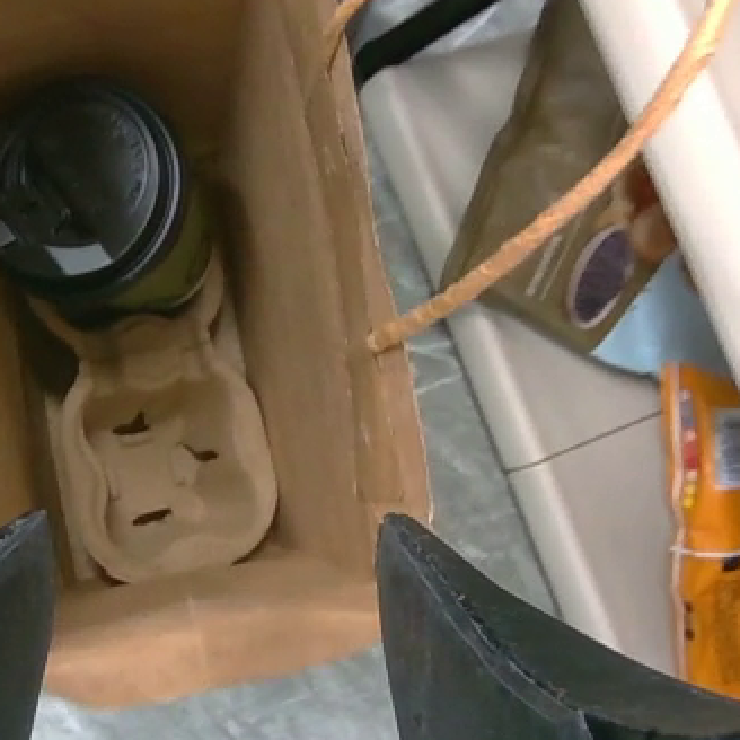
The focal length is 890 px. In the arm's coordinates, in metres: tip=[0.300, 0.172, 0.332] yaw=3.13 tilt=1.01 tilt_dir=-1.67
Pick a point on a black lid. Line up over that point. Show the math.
Black lid: pixel (75, 177)
Going straight down, the gripper lands at: (160, 531)
Offset right in the image ~ -0.038 m
Offset up in the image ~ 0.135 m
Image right, in the arm's axes = (cos(yaw), sin(yaw)) = (cos(3.13), sin(3.13)) = (-1.000, 0.012)
Image up, in the arm's axes = (-sin(yaw), cos(yaw)) = (-0.012, -1.000)
Move = offset right * image right + offset up * image up = -0.038 * (-1.000, 0.012) + 0.135 * (-0.012, -1.000) = (0.036, -0.135) m
Goal = tip + move = (0.300, 0.172) + (0.036, -0.135) = (0.336, 0.037) m
Distance to move = sqrt(0.036**2 + (-0.135)**2) = 0.140 m
Already lined up (within 0.02 m)? 0.140 >= 0.02, so no
